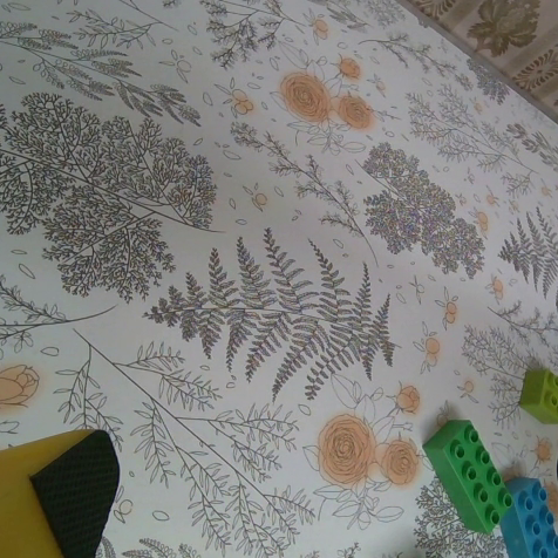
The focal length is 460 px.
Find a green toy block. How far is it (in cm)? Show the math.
Location: (468, 475)
Edge pixels: (443, 427), (495, 525)
Size in the image = √((495 − 443)² + (525 − 427)²) = 111 px
True size ≈ 6.8 cm
Depth = focal length × true size ÷ size in the image = 460 × 6.8 ÷ 111 = 28.2 cm
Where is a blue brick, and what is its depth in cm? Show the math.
Location: (528, 530)
Edge pixels: (502, 530), (552, 516)
Size in the image = √((552 − 502)² + (530 − 516)²) = 52 px
True size ≈ 3.6 cm
Depth = focal length × true size ÷ size in the image = 460 × 3.6 ÷ 52 = 31.8 cm
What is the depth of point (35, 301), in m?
0.209
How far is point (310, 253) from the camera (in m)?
0.292
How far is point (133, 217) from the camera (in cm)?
24.1
